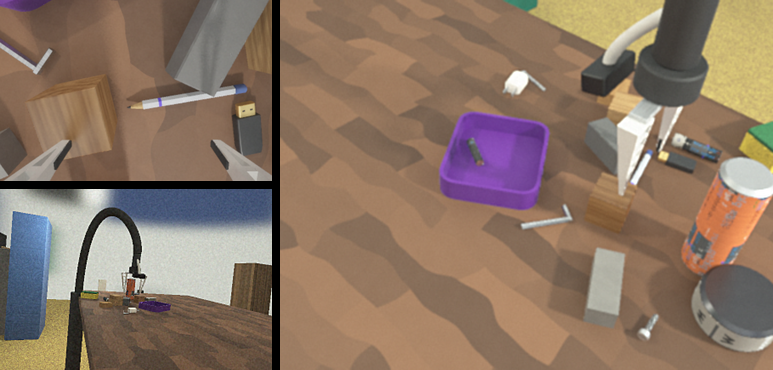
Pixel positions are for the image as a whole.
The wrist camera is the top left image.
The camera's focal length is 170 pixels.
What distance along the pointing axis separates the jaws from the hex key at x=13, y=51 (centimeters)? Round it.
around 4 centimeters
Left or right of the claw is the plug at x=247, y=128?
right
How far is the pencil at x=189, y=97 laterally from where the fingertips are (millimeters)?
right by 40 millimeters
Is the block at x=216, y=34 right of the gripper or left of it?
right
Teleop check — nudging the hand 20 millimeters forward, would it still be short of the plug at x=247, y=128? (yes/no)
yes
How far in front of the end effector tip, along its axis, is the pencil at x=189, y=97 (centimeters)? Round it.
around 4 centimeters
